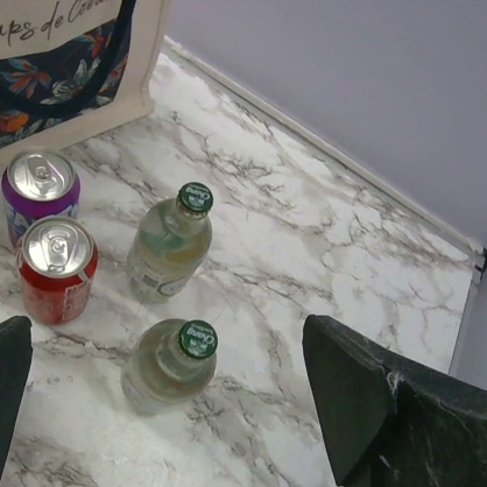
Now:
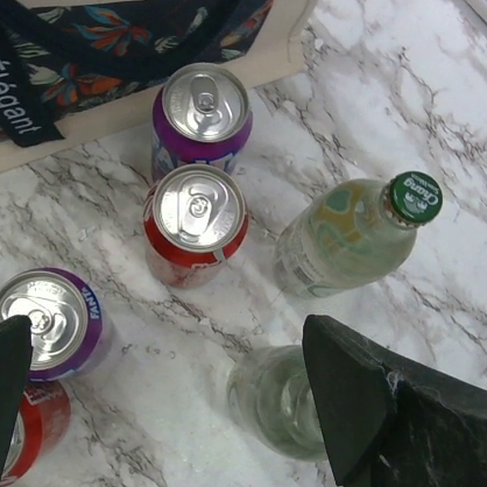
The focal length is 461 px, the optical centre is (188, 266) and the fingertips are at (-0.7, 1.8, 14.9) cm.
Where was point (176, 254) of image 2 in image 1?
[51, 284]
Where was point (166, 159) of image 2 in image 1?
[21, 222]
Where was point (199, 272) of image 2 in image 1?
[72, 296]
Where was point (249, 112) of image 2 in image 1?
[76, 175]
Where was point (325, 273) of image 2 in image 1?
[163, 270]
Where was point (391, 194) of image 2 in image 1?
[181, 200]
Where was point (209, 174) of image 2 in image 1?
[59, 221]
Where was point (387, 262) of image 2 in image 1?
[198, 248]
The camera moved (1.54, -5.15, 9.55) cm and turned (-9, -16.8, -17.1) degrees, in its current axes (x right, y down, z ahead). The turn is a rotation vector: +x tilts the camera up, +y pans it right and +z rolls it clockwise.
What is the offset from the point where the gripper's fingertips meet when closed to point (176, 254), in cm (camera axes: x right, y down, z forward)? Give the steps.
Same point in image 1: (51, 284)
Lens distortion: small
Corrected for the turn = (51, 284) rotated by (9, 16.8, 17.1) degrees = (199, 192)
Shift in y = 192 - 254 = -62 px
Pixels from centre = 192 - 266 = -74 px
Depth = (focal length * move down - pixels from centre * move ahead) / shift = (461 * (-5.15) - (-74) * 9.55) / (-62) = (-2374.15 - (-706.7)) / (-62) = -1667.45 / (-62) = 26.9 cm
Right of the camera = (x - centre x) * depth / focal length = (176 - 188) * 26.9 / 461 = -0.7 cm
Down from the camera = (y - centre y) * depth / focal length = (254 - 266) * 26.9 / 461 = -0.7 cm
Offset = (right, down, depth) - fingertips = (-0.7, -0.7, 26.9) - (-0.7, 1.8, 14.9) = (0.0, -2.5, 12.0) cm
Between the fingers? no
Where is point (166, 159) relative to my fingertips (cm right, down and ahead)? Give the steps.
Same point in image 1: (21, 222)
Lens distortion: small
Corrected for the turn = (21, 222) rotated by (9, 16.8, 17.1) degrees = (188, 125)
Shift in y = 125 - 159 = -34 px
Pixels from centre = 125 - 266 = -141 px
Depth = (focal length * move down - pixels from centre * move ahead) / shift = (461 * (-5.15) - (-141) * 9.55) / (-34) = (-2374.15 - (-1346.55)) / (-34) = -1027.6 / (-34) = 30.2 cm
Right of the camera = (x - centre x) * depth / focal length = (166 - 188) * 30.2 / 461 = -1.4 cm
Down from the camera = (y - centre y) * depth / focal length = (159 - 266) * 30.2 / 461 = -7.0 cm
Offset = (right, down, depth) - fingertips = (-1.4, -7.0, 30.2) - (-0.7, 1.8, 14.9) = (-0.7, -8.8, 15.3) cm
Between the fingers? no
